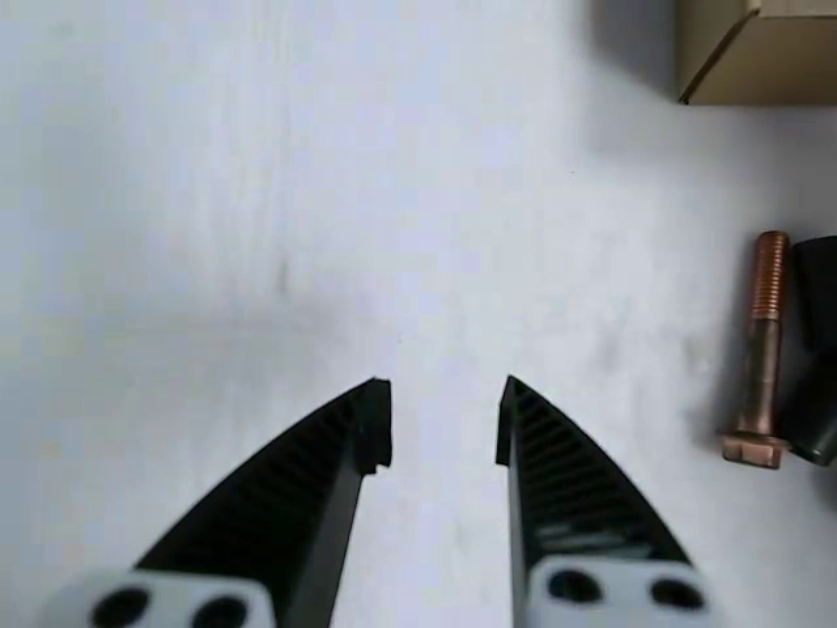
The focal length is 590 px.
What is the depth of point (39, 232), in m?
0.222
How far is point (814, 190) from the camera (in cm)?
20.0
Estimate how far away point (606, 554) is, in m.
0.081
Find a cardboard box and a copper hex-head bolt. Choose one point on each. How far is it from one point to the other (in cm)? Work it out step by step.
Cardboard box: at (746, 51), depth ≈ 17.1 cm
Copper hex-head bolt: at (751, 444), depth ≈ 17.7 cm
Difference in the image plane ≈ 11.5 cm
Depth difference = 17.7 - 17.1 = 0.6 cm
Distance = √(difference in the image plane² + depth difference²) = √(11.5² + 0.6²) = 11.5 cm
